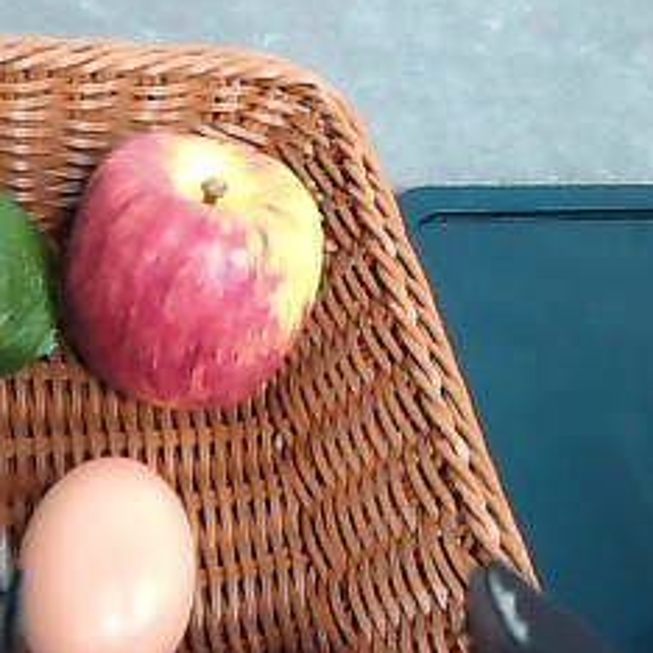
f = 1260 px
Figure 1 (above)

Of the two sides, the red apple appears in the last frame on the left.
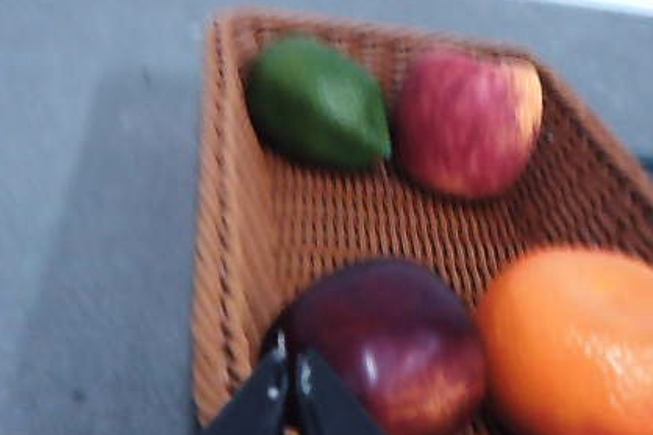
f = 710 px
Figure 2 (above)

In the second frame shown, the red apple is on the right.
